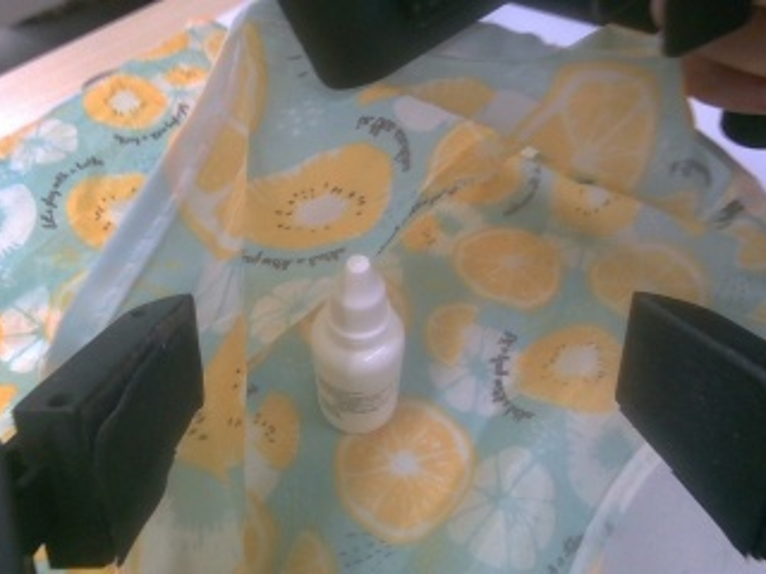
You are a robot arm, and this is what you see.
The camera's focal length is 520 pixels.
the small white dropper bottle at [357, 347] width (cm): 2.9
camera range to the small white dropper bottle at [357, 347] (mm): 157
